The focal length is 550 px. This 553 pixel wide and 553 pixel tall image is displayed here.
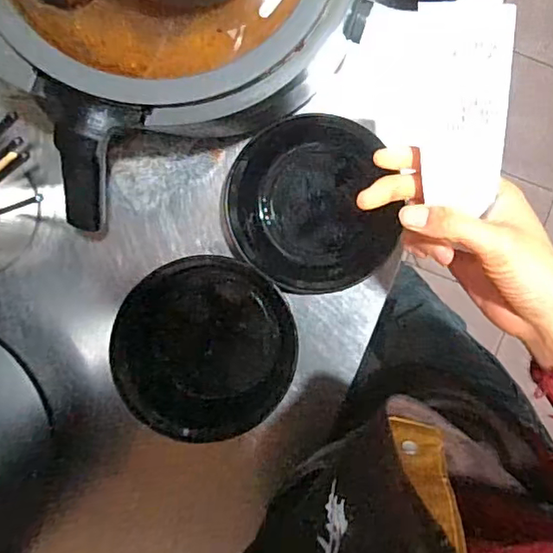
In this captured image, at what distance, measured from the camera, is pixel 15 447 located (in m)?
0.56

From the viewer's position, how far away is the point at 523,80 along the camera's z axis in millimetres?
1259

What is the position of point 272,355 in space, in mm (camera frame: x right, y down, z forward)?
(3, 73, 615)

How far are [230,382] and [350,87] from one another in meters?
0.33

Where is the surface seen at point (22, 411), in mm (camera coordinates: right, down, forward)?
(-210, 106, 581)

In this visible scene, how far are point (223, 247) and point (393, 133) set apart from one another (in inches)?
8.58

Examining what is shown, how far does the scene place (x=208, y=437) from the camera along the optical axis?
61.6 cm

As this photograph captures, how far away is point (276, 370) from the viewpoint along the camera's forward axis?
614 millimetres

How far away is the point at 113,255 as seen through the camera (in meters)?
0.63

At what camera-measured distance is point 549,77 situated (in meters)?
1.24

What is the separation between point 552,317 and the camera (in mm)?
320

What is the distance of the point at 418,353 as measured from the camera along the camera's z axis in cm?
76.7

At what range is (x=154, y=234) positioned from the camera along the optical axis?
615 millimetres

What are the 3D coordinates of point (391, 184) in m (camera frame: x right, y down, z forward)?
(0.075, -0.060, 0.346)
